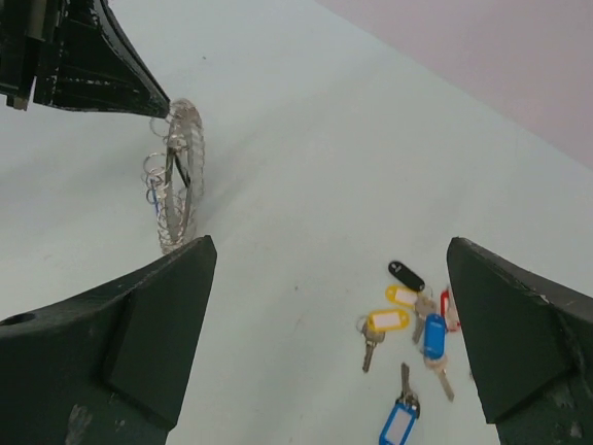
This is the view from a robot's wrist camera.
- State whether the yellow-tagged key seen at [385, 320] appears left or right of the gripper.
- Right, I think.
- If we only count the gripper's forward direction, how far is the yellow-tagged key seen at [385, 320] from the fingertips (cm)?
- That'd be 9.2 centimetres.
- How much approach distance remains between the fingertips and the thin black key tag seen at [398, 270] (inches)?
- Close to 6.0 inches.
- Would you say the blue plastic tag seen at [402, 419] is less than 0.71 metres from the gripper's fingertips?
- yes
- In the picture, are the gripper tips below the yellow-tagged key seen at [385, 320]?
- No.
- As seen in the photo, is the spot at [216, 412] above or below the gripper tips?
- The spot at [216, 412] appears below the gripper tips in the photo.
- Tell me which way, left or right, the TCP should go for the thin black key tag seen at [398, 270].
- My answer: right.
